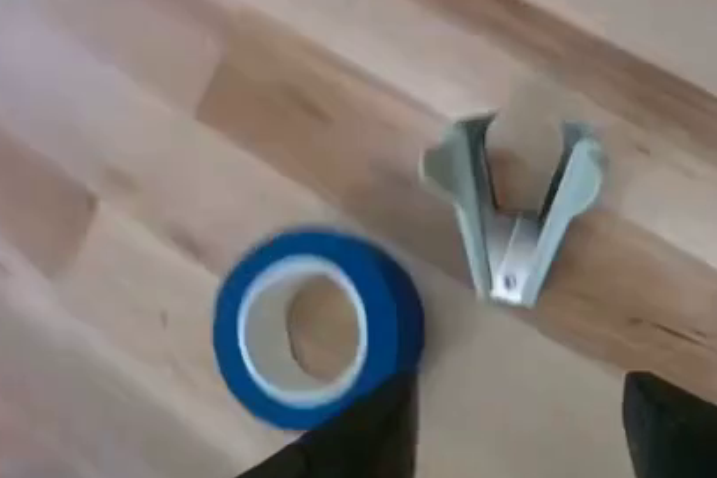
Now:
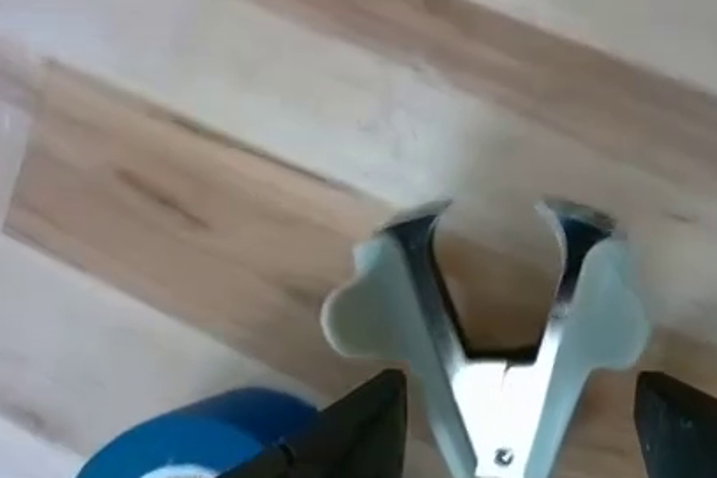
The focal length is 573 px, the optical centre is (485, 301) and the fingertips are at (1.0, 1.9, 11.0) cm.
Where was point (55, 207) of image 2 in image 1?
[230, 103]
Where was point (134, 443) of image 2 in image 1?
[277, 244]
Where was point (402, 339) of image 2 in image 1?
[460, 189]
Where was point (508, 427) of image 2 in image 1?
[514, 261]
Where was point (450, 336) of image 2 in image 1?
[487, 195]
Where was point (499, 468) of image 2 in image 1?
[506, 289]
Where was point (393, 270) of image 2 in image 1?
[460, 147]
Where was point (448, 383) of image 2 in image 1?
[482, 225]
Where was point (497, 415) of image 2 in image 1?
[508, 253]
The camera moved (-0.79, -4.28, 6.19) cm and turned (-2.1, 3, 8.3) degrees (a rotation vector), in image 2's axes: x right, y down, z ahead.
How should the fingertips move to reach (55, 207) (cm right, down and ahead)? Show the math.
Match in image 1: (230, 103)
Lens distortion: small
Without the rotation = (230, 103) rotated by (2.1, -3, -8.3) degrees = (161, 116)
Disparity in x = 161 - 55 = 106 px
Pixels from centre = 161 - 485 = -324 px
Depth = (focal length × move right - pixels from centre × move ahead) / disparity = (573 × (-0.79) - (-324) × 6.19) / 106 = (-452.67 - (-2005.56)) / 106 = 1552.89 / 106 = 14.6 cm
Right of the camera ≈ -11.1 cm
Down from the camera ≈ -2.5 cm
Offset = (right, down, depth) - fingertips = (-11.1, -2.5, 14.6) - (1.0, 1.9, 11.0) = (-12.1, -4.4, 3.6) cm
Between the fingers? no
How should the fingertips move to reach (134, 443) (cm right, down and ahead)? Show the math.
Match in image 1: (277, 244)
Lens distortion: small
Without the rotation = (277, 244) rotated by (2.1, -3, -8.3) degrees = (234, 255)
Disparity in y = 255 - 443 = -188 px
Pixels from centre = 255 - 301 = -46 px
Depth = (focal length × move down - pixels from centre × move ahead) / disparity = (573 × (-4.28) - (-46) × 6.19) / (-188) = (-2452.44 - (-284.74)) / (-188) = -2167.7 / (-188) = 11.5 cm
Right of the camera = (x - centre x) × depth / focal length = (134 - 485) × 11.5 / 573 = -7.0 cm
Down from the camera = (y - centre y) × depth / focal length = (443 - 301) × 11.5 / 573 = 2.8 cm
Offset = (right, down, depth) - fingertips = (-7.0, 2.8, 11.5) - (1.0, 1.9, 11.0) = (-8.0, 0.9, 0.5) cm
Between the fingers? no
